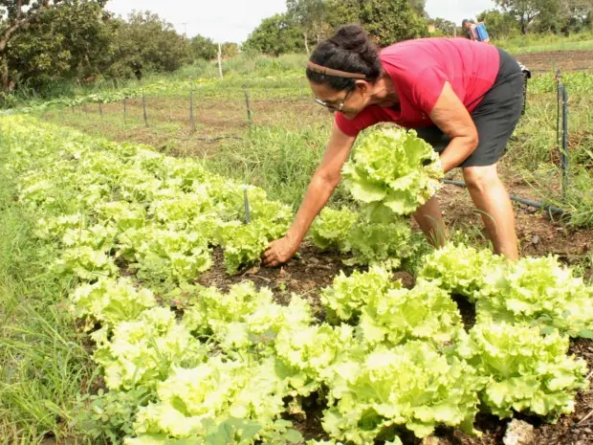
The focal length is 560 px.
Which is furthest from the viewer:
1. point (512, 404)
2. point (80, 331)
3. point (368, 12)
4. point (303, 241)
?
point (368, 12)

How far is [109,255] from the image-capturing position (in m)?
4.21

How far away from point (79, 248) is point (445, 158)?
2.51 metres

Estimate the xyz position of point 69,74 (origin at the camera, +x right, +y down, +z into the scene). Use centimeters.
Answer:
(-1291, -844, 3210)

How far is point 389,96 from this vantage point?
303cm

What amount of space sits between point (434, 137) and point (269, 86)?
22.2m

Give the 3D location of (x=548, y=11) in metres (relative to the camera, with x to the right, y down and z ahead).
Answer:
(28.76, -24.01, 62.50)

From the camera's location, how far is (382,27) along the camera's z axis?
112 feet

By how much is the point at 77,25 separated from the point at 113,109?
35.5 ft

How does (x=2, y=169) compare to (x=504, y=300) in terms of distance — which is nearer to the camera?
(x=504, y=300)

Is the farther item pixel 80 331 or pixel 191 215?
pixel 191 215

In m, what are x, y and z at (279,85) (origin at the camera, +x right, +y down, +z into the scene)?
(-0.74, -6.09, 24.79)

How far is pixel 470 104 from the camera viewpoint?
10.5ft

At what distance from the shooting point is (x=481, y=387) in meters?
2.01

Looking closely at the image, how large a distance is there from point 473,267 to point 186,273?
5.97ft

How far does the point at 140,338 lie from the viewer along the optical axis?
2590 mm

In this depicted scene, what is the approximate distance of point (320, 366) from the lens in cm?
223

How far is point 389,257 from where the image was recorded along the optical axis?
133 inches

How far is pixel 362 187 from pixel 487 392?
1179 millimetres

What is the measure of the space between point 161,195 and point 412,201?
2.83 m

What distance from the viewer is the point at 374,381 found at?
1905 millimetres

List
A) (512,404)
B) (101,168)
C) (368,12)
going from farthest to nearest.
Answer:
(368,12)
(101,168)
(512,404)

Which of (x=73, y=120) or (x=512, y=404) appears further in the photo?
(x=73, y=120)
